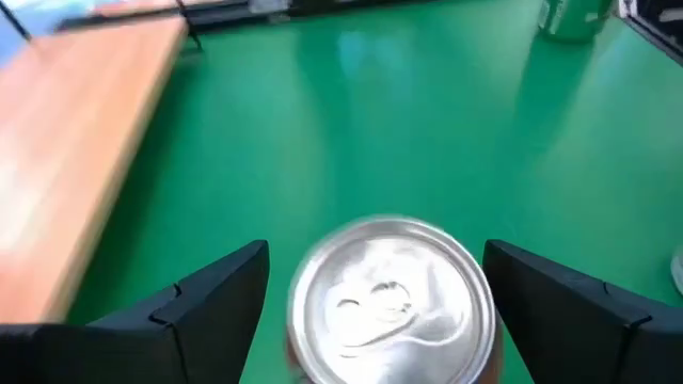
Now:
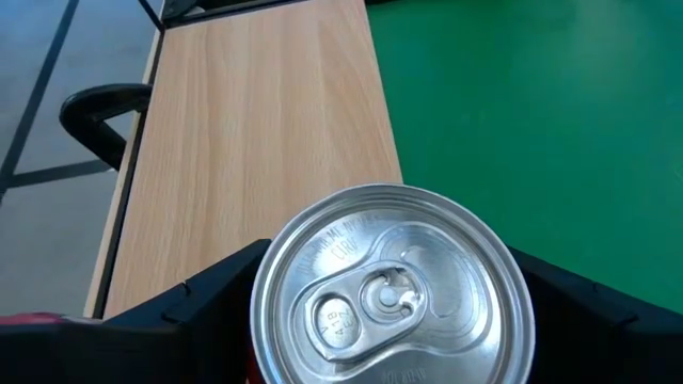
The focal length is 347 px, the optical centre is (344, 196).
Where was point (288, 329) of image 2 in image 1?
moved
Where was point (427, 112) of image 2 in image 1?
[216, 98]
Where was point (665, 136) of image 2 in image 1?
[376, 111]
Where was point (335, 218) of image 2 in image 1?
moved
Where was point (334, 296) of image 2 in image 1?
moved
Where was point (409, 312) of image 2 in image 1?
moved
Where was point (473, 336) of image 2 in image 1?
moved
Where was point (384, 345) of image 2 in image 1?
moved
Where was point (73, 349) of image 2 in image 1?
on the gripper
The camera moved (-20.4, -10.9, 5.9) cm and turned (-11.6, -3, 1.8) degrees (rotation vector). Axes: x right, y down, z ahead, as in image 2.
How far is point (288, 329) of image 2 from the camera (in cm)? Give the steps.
Match in image 1: it moved, so can't triangulate
Estimated depth ≈ 7.1 cm
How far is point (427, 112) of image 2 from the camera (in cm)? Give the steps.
Match in image 1: (216, 98)
Lens distortion: small
Corrected for the turn = (216, 98) rotated by (11.6, 3, -1.8) degrees = (223, 23)
Disparity in x = 223 - 427 = -204 px
Pixels from centre = 223 - 344 = -121 px
Depth = (focal length * move right - pixels from centre * move ahead) / disparity = (347 * (-20.4) - (-121) * 5.9) / (-204) = (-7078.8 - (-713.9)) / (-204) = -6364.9 / (-204) = 31.2 cm
